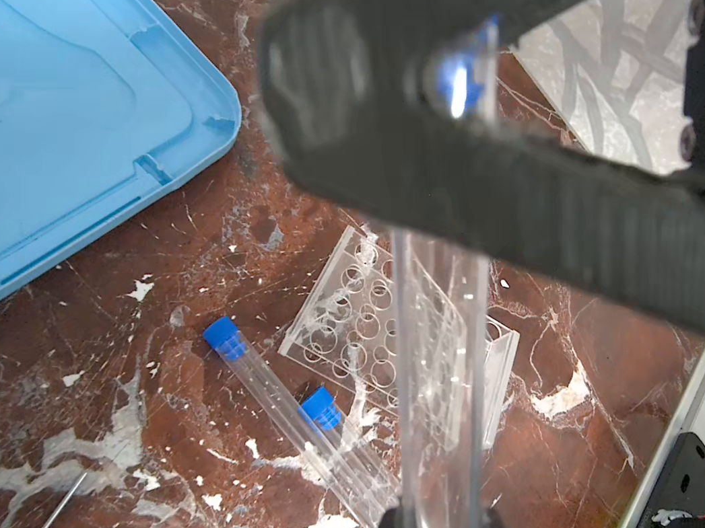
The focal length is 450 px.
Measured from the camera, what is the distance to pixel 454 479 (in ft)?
0.26

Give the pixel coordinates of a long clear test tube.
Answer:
[439, 364]

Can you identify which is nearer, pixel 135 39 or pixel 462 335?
pixel 462 335

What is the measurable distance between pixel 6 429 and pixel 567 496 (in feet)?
1.04

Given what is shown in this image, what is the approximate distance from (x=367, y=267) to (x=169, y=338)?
0.404 feet

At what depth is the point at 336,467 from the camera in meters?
0.26

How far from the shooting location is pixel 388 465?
270 mm

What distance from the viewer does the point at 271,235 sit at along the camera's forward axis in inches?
12.04

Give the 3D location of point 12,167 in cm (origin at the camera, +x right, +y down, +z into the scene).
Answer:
(-16.8, -4.6, 27.3)

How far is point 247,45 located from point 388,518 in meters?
0.34

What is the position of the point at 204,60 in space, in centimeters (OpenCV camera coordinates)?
(-9.0, -12.2, 31.9)

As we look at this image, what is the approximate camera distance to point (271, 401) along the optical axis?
267 millimetres

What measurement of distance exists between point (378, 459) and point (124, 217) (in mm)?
188

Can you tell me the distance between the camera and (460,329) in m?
0.07

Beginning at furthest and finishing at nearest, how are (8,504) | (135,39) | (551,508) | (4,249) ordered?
(135,39) → (551,508) → (4,249) → (8,504)

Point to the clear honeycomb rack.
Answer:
(358, 323)

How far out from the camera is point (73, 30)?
1.026ft

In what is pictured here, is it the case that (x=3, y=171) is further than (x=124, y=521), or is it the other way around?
(x=3, y=171)

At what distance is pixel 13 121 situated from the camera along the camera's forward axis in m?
0.28
